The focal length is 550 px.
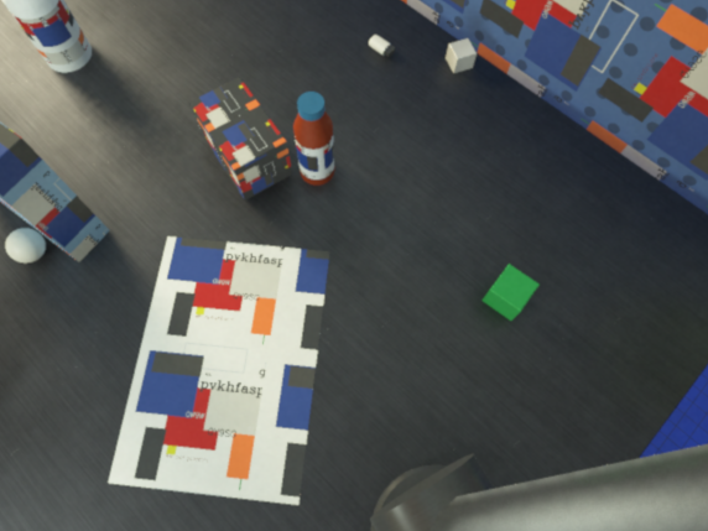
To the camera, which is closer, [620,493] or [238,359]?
[620,493]

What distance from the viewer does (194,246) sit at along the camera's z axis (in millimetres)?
698

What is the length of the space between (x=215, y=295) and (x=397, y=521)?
35.9 centimetres

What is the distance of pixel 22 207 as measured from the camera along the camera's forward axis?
56.2 centimetres

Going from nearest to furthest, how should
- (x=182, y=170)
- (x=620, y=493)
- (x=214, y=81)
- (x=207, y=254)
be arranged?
(x=620, y=493), (x=207, y=254), (x=182, y=170), (x=214, y=81)

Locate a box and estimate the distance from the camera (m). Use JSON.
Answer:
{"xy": [243, 138], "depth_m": 0.668}

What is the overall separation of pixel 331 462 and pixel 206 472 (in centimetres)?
13.8

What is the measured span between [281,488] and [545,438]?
297mm

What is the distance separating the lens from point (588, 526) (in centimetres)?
21.9

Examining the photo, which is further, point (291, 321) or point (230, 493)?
point (291, 321)

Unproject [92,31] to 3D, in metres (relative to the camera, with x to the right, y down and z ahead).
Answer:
(-0.397, -0.355, 0.827)

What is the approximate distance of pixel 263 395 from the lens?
2.070 feet

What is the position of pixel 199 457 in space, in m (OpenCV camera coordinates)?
(-0.171, 0.213, 0.605)

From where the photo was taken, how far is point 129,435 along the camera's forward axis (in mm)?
613

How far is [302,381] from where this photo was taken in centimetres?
63.7

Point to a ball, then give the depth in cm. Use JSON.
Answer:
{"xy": [25, 245], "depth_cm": 65.5}

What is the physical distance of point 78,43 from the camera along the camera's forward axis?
0.776 meters

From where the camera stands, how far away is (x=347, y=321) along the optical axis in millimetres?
665

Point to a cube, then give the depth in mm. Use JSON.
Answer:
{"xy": [510, 292], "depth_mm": 636}

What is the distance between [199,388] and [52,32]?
0.519 meters
